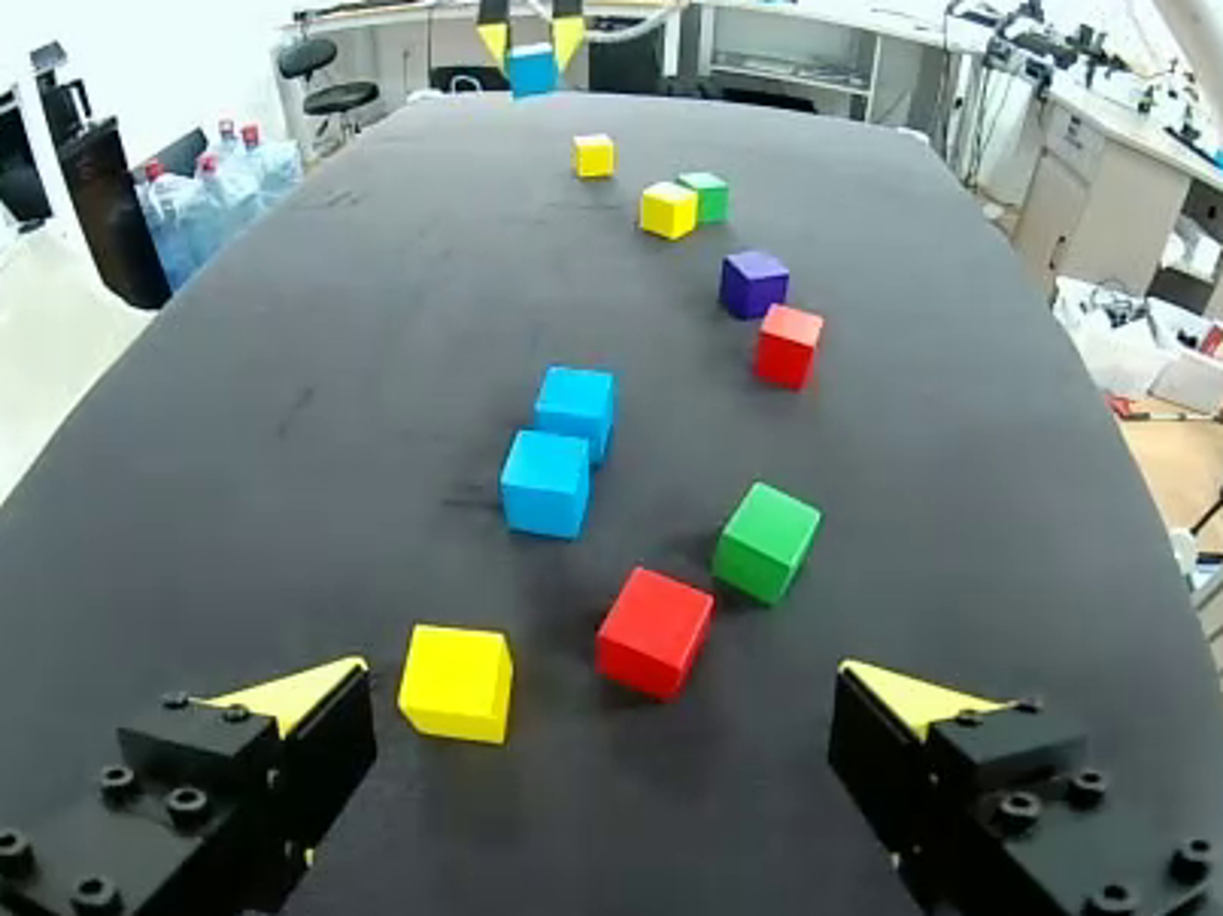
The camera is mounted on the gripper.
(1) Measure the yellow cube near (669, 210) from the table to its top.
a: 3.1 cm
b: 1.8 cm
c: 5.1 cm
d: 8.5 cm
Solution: a
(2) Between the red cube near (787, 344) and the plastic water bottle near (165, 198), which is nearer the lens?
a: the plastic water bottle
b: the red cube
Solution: b
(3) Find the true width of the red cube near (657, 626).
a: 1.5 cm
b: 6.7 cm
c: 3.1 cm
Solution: c
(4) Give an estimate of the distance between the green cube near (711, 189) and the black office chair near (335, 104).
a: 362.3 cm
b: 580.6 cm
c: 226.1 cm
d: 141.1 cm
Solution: c
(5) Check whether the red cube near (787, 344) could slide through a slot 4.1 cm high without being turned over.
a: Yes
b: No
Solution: a
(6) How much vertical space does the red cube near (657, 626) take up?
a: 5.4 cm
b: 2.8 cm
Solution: b
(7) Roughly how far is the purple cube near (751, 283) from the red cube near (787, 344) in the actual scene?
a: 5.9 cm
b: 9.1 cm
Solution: a
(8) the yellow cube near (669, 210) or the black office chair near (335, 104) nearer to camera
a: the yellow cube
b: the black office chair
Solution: a
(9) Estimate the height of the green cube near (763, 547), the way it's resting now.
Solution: 2.9 cm.
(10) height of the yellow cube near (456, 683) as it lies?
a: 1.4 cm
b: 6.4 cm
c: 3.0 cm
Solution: c
